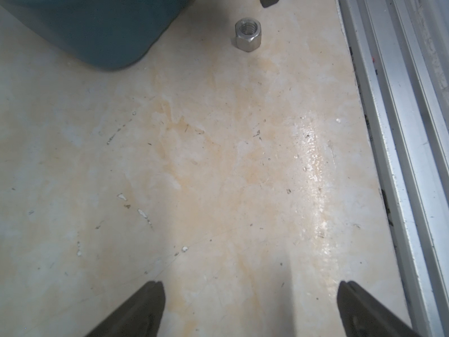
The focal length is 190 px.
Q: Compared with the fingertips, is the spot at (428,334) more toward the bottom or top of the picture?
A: The spot at (428,334) is nearer the bottom of the picture than the fingertips.
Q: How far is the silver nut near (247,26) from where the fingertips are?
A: Close to 7.9 in.
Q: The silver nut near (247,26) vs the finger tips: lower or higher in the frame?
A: The silver nut near (247,26) is higher in the frame.
